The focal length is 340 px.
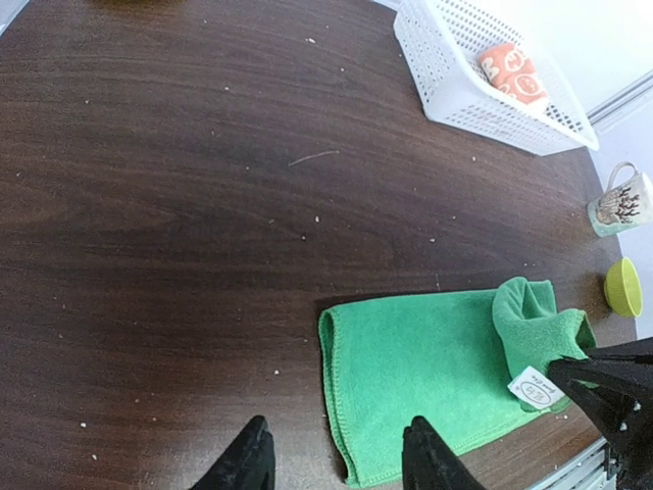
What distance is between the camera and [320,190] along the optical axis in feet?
0.959

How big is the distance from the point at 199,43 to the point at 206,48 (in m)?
0.011

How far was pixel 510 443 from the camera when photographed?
298 millimetres

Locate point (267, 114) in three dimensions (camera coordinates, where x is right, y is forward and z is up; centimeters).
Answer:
(-6.2, 29.4, 12.9)

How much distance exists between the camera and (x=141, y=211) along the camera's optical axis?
0.221 m

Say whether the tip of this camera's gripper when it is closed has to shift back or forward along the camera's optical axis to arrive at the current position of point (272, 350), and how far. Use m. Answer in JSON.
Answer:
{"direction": "forward", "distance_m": 0.140}

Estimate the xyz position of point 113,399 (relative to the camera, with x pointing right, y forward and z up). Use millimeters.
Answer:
(-143, 177, -93)

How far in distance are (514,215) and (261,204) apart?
1.088 ft

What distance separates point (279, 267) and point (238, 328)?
5.5 cm

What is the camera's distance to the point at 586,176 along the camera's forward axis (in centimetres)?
60.9

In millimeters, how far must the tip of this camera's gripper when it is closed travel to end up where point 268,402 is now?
145

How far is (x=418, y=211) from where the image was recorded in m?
0.334

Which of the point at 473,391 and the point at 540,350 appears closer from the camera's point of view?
the point at 540,350

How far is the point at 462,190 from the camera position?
37.7cm

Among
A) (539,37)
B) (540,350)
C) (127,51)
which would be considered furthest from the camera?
(539,37)

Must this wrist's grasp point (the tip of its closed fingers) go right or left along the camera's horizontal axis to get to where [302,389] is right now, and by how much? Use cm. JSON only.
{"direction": "left", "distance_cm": 2.5}

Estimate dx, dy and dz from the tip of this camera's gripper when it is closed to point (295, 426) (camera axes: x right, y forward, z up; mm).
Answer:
(-29, 129, -68)

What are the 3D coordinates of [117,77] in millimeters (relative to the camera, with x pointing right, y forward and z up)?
(-197, 240, 161)

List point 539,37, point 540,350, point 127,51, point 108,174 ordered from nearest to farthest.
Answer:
1. point 540,350
2. point 108,174
3. point 127,51
4. point 539,37

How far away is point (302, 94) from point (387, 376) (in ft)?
0.899

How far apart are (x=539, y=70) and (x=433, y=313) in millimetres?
523

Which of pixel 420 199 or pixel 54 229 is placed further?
pixel 420 199

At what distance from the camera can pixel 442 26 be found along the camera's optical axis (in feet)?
0.975

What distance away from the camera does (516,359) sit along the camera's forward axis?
0.212 metres

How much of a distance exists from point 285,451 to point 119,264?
0.174 meters

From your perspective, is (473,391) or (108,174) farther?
(473,391)

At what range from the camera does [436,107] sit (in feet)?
1.200
